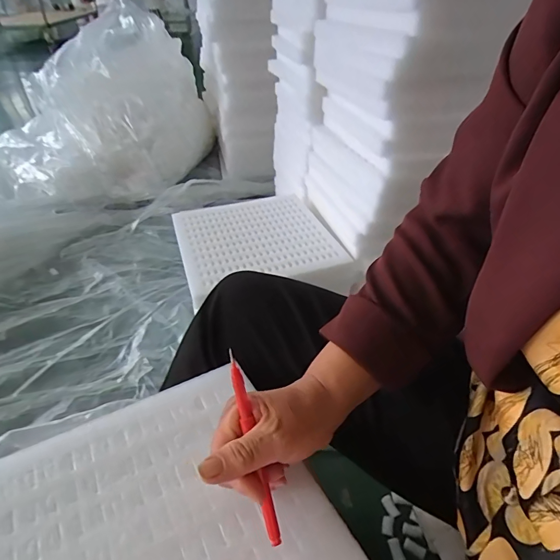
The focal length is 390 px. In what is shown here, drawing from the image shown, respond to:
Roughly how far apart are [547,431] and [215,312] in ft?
1.131

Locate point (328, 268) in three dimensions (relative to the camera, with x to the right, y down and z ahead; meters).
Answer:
(0.099, -0.023, 0.797)

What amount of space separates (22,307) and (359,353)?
1.045 meters

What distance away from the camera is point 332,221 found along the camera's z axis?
1.077m

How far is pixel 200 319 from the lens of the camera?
0.491 m

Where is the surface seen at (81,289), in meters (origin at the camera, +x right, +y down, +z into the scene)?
(-0.558, 0.027, 1.088)

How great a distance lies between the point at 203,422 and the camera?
1.206ft

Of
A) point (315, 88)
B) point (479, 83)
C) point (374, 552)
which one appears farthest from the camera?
point (315, 88)

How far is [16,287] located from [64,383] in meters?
0.437

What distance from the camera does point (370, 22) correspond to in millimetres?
835

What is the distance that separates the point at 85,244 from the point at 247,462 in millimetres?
1208

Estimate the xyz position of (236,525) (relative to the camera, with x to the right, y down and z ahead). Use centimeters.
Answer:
(-3.3, 18.7, 29.4)

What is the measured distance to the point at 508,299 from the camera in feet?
0.687

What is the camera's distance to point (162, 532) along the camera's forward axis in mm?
289

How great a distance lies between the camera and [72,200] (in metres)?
1.413

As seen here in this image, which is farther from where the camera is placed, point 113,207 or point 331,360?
point 113,207

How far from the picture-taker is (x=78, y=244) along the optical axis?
1258mm

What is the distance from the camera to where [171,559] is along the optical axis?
0.275m

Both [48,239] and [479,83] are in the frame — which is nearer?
[479,83]

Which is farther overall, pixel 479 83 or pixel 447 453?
pixel 479 83

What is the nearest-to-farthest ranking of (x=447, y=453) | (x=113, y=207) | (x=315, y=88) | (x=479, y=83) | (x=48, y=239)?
(x=447, y=453) < (x=479, y=83) < (x=315, y=88) < (x=48, y=239) < (x=113, y=207)

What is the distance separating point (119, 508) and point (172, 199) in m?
1.220

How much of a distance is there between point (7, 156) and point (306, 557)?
1979mm
